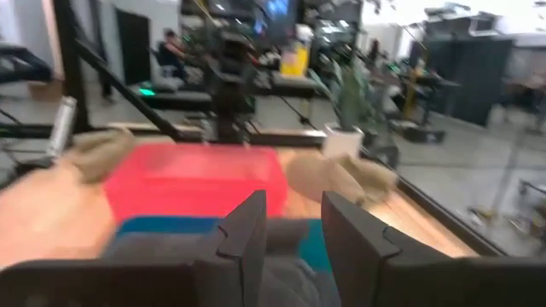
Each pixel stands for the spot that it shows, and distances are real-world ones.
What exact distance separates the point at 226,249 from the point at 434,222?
0.518m

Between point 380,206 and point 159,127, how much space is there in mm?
559

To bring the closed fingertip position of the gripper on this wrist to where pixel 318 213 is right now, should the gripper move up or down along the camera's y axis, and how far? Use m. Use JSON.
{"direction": "down", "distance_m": 0.082}

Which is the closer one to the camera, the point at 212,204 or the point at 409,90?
the point at 212,204

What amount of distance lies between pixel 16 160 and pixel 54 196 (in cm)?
19.2

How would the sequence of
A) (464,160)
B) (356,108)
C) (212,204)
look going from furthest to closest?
(464,160), (356,108), (212,204)

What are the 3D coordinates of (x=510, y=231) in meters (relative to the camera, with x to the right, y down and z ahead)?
(1.787, 0.572, 2.040)

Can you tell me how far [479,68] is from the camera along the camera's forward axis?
4355 mm

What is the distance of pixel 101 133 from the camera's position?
60.3cm

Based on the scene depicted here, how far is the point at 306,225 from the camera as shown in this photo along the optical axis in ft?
1.007

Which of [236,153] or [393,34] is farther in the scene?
[393,34]

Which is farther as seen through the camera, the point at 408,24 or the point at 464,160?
the point at 408,24

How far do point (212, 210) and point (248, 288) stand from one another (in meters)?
0.344

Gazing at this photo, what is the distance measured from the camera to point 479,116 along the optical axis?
4.490 metres

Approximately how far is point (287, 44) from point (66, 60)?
0.691m

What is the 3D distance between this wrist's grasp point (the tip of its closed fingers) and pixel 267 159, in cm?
43.8

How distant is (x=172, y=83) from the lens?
1.192 metres

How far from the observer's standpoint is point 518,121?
434.5cm

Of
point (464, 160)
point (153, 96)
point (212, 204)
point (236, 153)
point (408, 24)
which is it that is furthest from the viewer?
point (408, 24)

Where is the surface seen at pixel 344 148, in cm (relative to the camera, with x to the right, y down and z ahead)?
(18.6, -1.5, 70.3)

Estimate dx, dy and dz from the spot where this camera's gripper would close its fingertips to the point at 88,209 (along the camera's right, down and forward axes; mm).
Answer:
(-296, 67, 320)

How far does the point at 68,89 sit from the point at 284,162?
537 millimetres

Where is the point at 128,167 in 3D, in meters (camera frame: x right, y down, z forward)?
(-0.232, 0.021, 0.449)

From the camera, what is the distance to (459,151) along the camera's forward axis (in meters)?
3.714

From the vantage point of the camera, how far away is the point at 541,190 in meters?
2.530

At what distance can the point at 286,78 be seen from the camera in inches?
44.24

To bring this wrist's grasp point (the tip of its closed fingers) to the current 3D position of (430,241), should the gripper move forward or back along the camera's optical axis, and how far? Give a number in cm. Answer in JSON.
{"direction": "forward", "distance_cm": 31.3}
